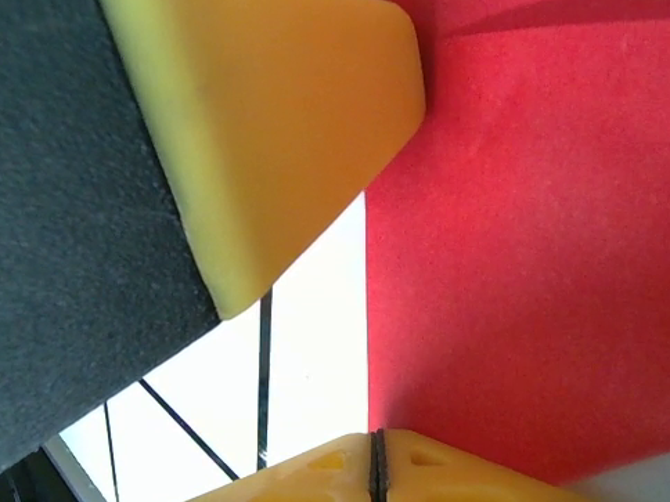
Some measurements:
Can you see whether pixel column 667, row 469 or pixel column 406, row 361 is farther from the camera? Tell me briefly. Farther: pixel column 406, row 361
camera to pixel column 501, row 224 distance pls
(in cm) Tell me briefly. Roughly 7.0 centimeters from the viewpoint.
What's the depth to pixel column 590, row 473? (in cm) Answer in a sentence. That's 6.9 centimeters.
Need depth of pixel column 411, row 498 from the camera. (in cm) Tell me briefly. Roughly 6.7 centimeters.
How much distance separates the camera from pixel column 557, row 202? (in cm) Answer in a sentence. I'd say 6.4 centimeters.
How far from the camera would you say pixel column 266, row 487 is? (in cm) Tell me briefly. About 7.1 centimeters from the camera.
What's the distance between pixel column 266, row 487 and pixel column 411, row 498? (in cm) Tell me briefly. 1.9 centimeters or so.
